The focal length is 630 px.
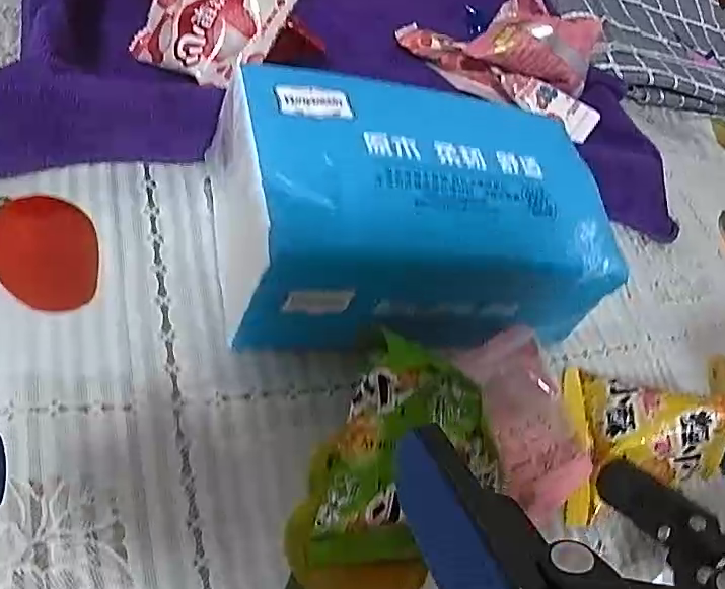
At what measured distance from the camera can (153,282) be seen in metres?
0.215

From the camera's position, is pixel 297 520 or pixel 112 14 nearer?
pixel 297 520

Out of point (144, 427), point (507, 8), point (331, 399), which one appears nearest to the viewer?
point (144, 427)

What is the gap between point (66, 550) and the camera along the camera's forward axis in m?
0.157

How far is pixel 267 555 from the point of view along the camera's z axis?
0.182 meters

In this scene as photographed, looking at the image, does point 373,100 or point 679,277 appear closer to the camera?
point 373,100

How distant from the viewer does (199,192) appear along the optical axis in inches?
9.58

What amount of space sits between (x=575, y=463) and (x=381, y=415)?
8.9cm

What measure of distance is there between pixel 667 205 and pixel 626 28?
0.542 ft

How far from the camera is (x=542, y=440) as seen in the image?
0.713ft

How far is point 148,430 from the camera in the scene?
18.8 cm

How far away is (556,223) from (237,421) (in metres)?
0.135

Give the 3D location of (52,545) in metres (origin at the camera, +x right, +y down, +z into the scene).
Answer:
(-0.086, 0.076, 0.156)

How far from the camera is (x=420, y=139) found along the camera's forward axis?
0.714 ft

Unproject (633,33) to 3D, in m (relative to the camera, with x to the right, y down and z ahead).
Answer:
(0.237, -0.205, 0.453)

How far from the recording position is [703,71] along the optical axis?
501mm

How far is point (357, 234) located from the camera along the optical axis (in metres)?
0.187

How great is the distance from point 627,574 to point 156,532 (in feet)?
0.625

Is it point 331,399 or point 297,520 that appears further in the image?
point 331,399

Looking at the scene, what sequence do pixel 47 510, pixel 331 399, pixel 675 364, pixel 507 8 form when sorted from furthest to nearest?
pixel 507 8 > pixel 675 364 > pixel 331 399 > pixel 47 510

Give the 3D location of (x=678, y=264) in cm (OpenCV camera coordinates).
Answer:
(20.4, -1.6, 36.0)

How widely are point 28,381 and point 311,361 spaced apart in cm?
9.9

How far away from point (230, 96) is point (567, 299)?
0.493 ft
